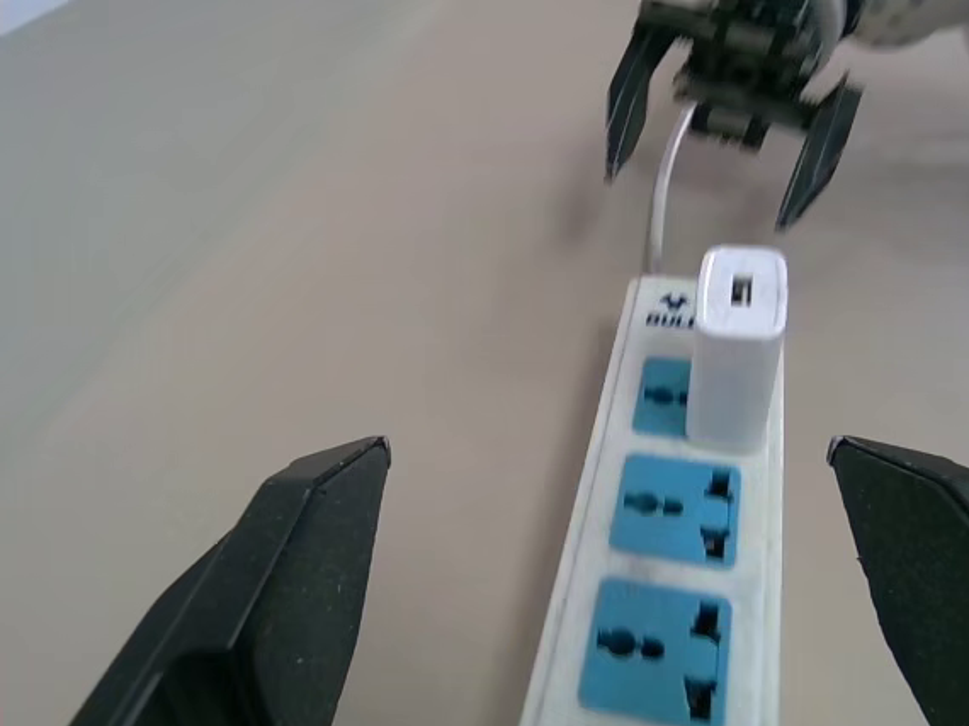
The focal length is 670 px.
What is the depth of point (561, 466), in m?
0.247
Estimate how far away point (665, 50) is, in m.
0.289
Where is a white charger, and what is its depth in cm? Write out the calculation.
Location: (742, 296)
Edge pixels: (729, 450), (746, 247)
Size in pixels = √((746 - 729)² + (450 - 247)²) = 204 px
Actual size ≈ 6.2 cm
Distance = focal length × actual size / size in pixels = 670 × 6.2 / 204 = 20.4 cm
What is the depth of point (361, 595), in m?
0.090
